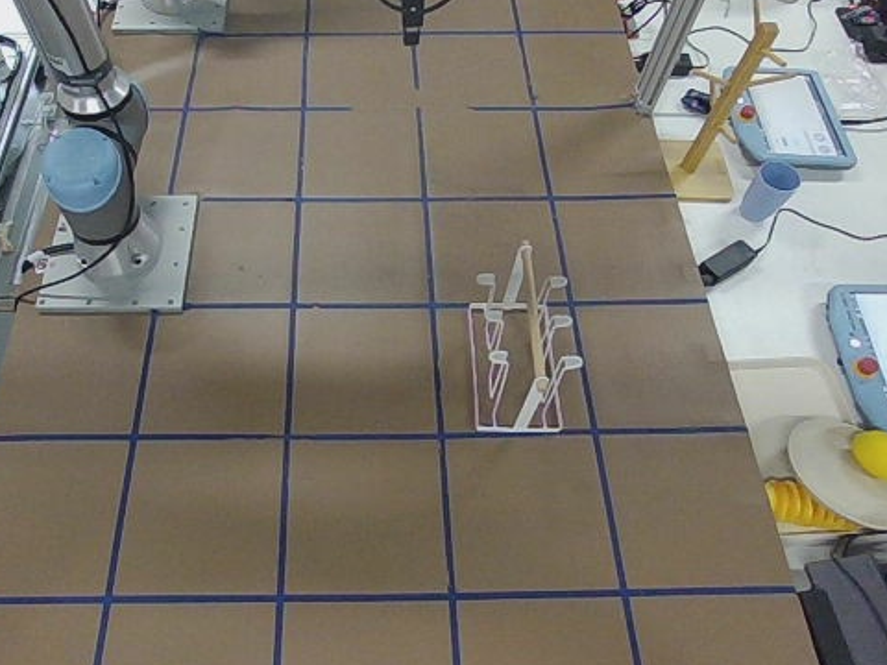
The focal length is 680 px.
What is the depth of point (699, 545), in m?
0.97
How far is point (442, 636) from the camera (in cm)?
92.0
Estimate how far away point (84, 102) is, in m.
1.06
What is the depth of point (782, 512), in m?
1.03
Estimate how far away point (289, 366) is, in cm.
112.2
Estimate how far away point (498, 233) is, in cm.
125.8
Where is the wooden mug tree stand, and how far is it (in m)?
(706, 172), 1.409 m
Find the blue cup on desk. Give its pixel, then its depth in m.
(775, 183), 1.304 m
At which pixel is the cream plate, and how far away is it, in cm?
(823, 466), 107.4 cm
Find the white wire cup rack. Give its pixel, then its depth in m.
(520, 381), 1.105 m
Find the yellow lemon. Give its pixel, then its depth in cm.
(878, 453), 104.4 cm
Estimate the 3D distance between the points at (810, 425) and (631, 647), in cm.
51.5
